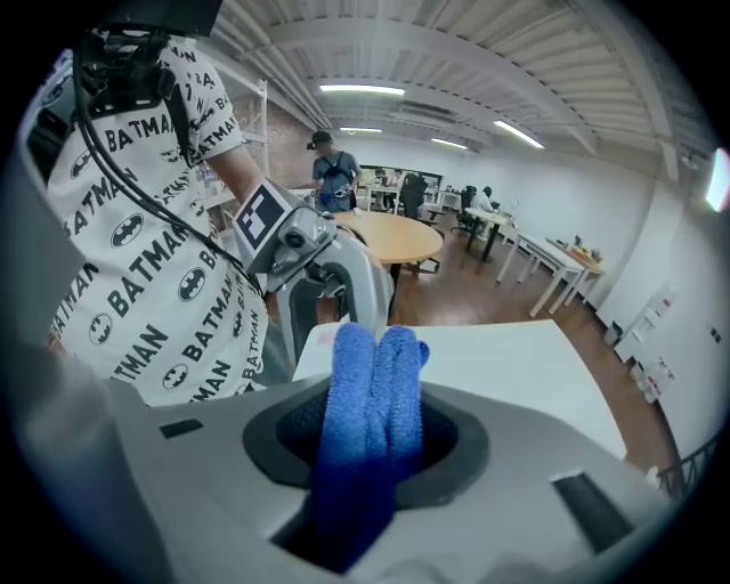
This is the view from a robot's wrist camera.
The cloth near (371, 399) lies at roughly 0.07 meters from the camera.
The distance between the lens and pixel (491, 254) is 3.00 meters.
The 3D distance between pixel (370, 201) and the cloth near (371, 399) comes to 4.79 meters.
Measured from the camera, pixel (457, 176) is 4.71 meters away.
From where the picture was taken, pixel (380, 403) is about 0.07 meters away.
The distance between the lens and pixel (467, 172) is 4.58 meters.
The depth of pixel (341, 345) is 0.09 meters.
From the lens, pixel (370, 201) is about 4.22 meters away.
